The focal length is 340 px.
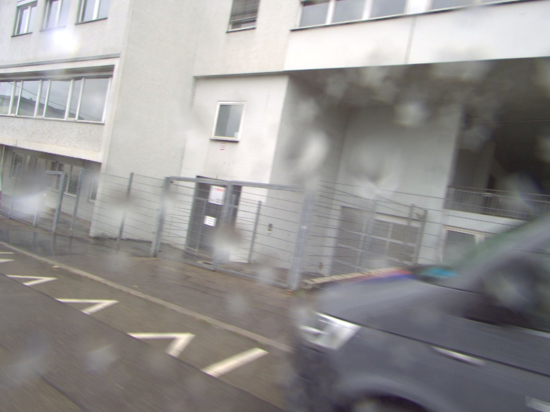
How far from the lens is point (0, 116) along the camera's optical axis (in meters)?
18.6

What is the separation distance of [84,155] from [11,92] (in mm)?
10079

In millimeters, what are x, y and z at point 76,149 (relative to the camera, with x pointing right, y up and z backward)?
(-8356, 2276, -14416)

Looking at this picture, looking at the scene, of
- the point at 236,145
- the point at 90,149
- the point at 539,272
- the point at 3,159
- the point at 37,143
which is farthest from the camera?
the point at 3,159

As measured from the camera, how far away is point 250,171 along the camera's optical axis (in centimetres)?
1243

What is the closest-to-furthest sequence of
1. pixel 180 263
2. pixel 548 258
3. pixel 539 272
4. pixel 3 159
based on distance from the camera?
1. pixel 539 272
2. pixel 548 258
3. pixel 180 263
4. pixel 3 159

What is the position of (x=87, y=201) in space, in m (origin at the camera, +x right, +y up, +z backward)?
(-9.29, 0.20, -16.90)

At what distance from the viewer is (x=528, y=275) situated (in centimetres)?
129

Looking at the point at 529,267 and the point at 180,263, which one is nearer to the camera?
the point at 529,267

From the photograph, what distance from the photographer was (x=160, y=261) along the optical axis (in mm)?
8443

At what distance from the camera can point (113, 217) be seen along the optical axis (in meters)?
12.9

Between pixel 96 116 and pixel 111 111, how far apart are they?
451 inches

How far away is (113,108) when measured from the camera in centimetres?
1252

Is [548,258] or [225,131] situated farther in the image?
[225,131]

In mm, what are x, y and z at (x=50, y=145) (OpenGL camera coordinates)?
(-10211, 2641, -15584)

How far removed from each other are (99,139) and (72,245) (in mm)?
4546

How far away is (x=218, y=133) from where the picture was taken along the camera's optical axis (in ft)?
44.3

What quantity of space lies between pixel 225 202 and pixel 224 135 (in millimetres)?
6052

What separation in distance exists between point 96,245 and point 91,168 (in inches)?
327

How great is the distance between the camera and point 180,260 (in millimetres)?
8472

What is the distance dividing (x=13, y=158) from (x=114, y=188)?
1384 centimetres

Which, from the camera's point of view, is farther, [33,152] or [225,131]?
[33,152]

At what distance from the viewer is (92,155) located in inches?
515
